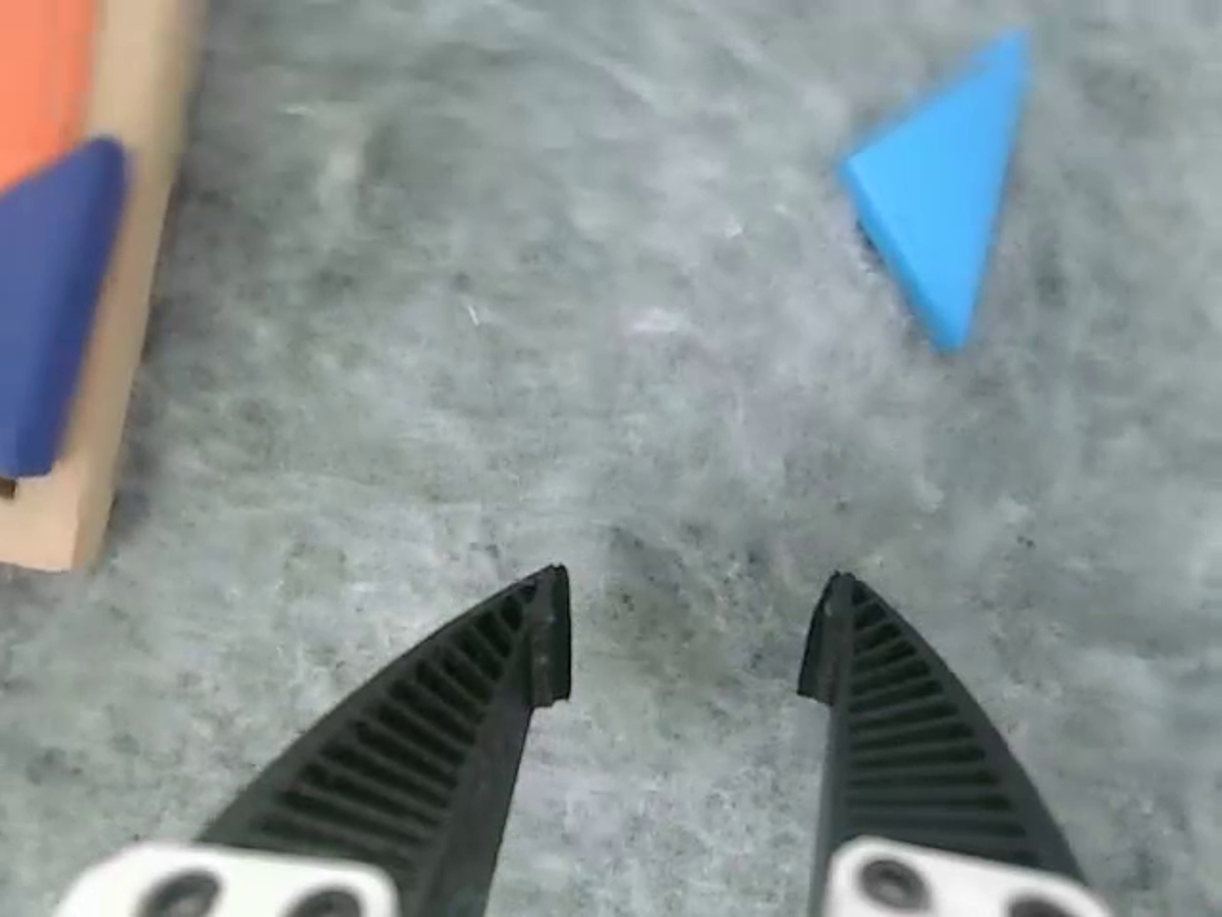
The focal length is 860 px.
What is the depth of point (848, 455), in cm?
14.1
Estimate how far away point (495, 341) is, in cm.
13.8
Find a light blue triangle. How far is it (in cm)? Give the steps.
Location: (946, 182)
Opposite edges: (845, 159), (1003, 196)
Span in the image = √((1003 - 845)² + (196 - 159)²) = 162 px
True span ≈ 2.5 cm
Depth = focal length · true span / span in the image = 860 · 2.5 / 162 = 13.3 cm
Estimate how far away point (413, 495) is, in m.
0.139
